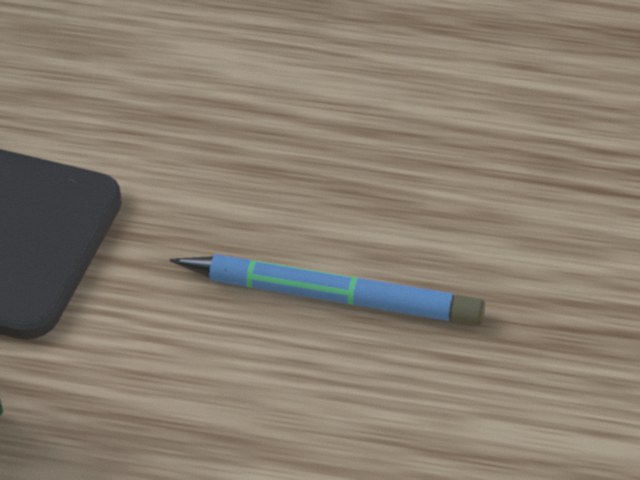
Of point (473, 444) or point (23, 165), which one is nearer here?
point (473, 444)

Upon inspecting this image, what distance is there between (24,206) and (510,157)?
0.564 ft

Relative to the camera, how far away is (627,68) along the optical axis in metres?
0.82

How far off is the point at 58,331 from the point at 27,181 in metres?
0.06

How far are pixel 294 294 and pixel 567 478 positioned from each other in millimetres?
115

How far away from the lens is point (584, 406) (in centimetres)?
71.7

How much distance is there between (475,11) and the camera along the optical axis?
0.84m

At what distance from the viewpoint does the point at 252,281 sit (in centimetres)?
74.9

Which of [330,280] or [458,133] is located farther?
[458,133]

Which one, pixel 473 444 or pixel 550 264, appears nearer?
pixel 473 444

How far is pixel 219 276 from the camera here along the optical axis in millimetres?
751

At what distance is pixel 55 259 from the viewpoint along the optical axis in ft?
2.48

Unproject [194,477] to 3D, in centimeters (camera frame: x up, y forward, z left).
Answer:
(-7.5, 70.3, 4.0)

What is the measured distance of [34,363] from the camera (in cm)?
73.6

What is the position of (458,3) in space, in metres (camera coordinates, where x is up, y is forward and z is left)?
(0.090, 0.847, -0.053)

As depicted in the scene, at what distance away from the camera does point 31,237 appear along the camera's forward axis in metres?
0.76

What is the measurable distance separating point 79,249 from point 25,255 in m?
0.02
